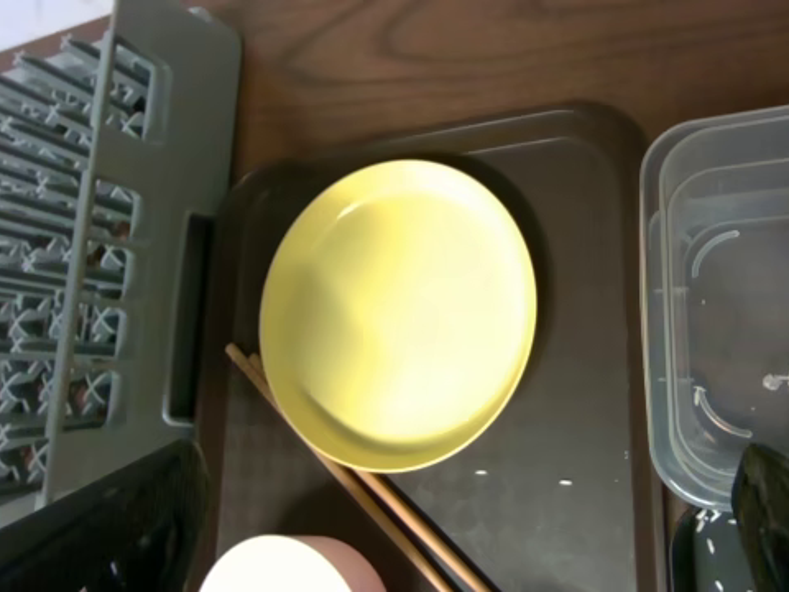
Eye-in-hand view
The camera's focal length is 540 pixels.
### If the hand keeps moving straight where it points, how far until the fingertips are level with the yellow plate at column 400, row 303, in centimeters? Reply in plain English.
The yellow plate lies ahead of the gripper tips, along the gripper axis, by 23.0cm.

### Compute the lateral displacement of the yellow plate from the center of the fingertips. Use centimeters. Reply in plain English.
The side-to-side move that centers the gripper on the yellow plate is 4.1cm left.

